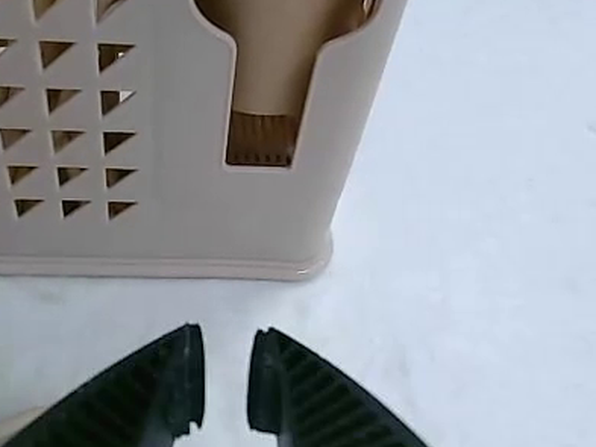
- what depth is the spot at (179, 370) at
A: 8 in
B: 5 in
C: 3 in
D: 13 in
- B
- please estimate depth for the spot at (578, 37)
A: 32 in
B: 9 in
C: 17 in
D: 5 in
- C
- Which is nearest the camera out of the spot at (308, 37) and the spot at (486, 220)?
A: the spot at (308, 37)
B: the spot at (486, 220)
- A
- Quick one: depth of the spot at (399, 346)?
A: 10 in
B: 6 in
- A
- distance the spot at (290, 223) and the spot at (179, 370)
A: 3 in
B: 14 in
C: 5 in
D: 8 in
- C
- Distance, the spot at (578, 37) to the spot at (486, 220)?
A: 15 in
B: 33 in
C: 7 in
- C
